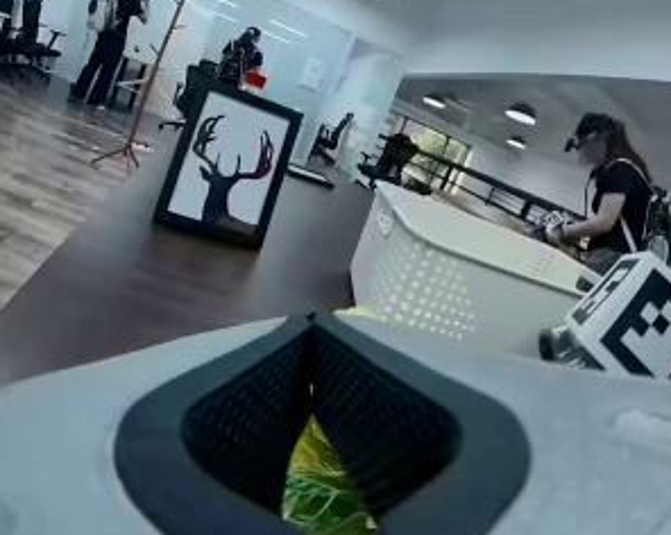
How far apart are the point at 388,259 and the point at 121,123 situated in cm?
402.8

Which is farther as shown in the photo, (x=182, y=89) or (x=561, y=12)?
(x=182, y=89)

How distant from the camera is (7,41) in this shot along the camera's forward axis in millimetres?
2362

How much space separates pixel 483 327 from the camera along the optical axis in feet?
1.12

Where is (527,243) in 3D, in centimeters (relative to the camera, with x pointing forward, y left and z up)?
(57.0, -33.2, 2.6)

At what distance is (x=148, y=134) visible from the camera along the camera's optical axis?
322.8 cm

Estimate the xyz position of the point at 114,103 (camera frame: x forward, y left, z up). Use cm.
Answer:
(347.4, 282.4, 189.9)

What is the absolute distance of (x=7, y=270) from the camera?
3.433ft

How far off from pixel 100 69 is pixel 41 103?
873mm

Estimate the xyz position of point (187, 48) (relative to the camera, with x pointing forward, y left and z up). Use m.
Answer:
(3.810, 2.099, 2.921)

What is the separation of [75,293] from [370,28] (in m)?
5.30

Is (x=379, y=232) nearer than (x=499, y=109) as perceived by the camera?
Yes

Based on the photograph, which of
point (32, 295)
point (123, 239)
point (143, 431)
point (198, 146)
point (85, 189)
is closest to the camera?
point (143, 431)

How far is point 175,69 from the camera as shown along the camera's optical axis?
3.89 meters

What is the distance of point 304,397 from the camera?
0.11m

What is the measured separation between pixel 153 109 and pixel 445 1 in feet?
15.09

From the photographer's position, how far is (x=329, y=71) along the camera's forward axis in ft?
14.28

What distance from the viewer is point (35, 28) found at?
2.58 metres

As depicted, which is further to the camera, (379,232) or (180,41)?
(180,41)

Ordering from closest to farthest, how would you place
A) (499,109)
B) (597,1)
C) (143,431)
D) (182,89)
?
(143,431), (597,1), (182,89), (499,109)

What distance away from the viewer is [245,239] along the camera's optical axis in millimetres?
471

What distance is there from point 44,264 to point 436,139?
16.915 feet

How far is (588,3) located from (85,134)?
4819 millimetres
